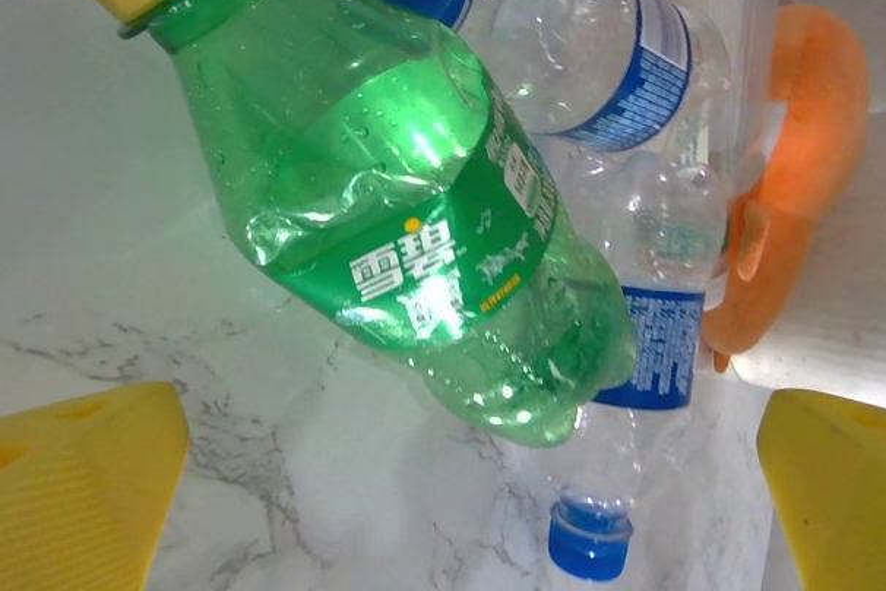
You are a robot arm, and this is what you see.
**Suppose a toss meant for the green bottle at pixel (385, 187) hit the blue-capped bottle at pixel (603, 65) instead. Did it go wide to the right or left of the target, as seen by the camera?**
Right

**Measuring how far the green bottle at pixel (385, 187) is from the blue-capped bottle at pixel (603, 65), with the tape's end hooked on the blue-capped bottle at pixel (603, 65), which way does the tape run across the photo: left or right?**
Left

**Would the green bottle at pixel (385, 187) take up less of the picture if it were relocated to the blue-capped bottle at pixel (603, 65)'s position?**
Yes

